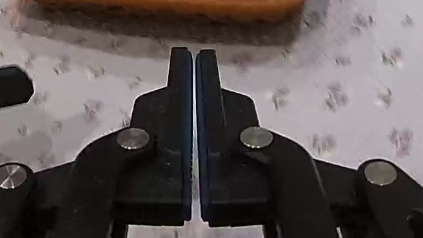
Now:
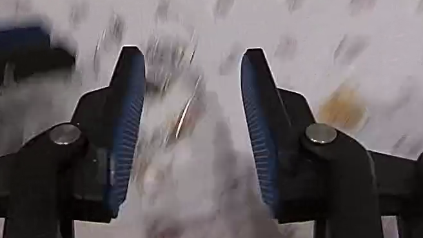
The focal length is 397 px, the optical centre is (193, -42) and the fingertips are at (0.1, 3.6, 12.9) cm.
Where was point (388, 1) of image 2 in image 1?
[356, 102]
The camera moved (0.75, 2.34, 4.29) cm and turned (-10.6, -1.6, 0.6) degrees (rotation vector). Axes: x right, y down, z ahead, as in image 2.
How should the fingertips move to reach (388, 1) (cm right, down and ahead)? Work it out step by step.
Match in image 1: (356, 102)
Lens distortion: too large to triangulate
Estimated depth ~ 18.8 cm
Right of the camera ~ 10.1 cm
Down from the camera ~ 2.3 cm
Offset = (right, down, depth) - fingertips = (10.1, 2.3, 18.8) - (0.1, 3.6, 12.9) = (10.0, -1.3, 5.9) cm
Between the fingers? no
